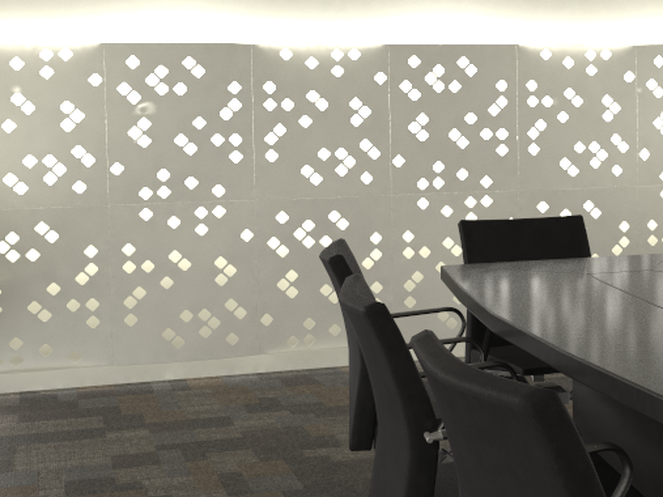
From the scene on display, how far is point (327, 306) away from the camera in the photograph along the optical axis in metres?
4.99

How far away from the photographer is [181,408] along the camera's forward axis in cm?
447

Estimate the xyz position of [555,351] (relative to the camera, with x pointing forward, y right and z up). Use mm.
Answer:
(1976, 382, -175)

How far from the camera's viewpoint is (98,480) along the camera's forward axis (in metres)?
3.57

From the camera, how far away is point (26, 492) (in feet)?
11.4

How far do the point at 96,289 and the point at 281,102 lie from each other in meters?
1.08

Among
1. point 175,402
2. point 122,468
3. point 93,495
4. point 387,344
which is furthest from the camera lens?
point 175,402

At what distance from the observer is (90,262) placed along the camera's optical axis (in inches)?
186

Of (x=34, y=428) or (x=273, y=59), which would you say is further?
(x=273, y=59)

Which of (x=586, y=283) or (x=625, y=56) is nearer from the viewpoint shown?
(x=586, y=283)

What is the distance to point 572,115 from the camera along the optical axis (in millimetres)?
5177

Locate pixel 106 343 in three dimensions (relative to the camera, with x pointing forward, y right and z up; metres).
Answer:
(4.78, -0.91, -0.38)

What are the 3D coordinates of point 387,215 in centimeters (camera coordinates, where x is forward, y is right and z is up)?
(501, 24, 15)

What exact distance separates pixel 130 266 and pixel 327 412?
1143 millimetres

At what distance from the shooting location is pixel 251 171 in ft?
15.9

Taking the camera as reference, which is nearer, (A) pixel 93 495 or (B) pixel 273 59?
(A) pixel 93 495

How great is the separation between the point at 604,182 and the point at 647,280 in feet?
8.26

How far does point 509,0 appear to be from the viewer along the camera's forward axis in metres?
5.21

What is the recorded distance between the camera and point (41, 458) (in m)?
3.84

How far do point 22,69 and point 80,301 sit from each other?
948 mm

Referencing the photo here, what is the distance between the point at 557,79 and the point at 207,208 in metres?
1.68

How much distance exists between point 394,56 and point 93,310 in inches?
64.6

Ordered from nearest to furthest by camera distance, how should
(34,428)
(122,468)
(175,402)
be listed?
(122,468) < (34,428) < (175,402)
